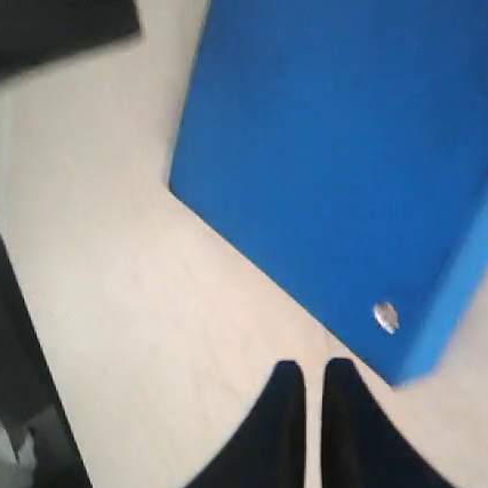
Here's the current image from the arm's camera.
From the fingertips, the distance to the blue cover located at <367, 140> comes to 8.4 cm.
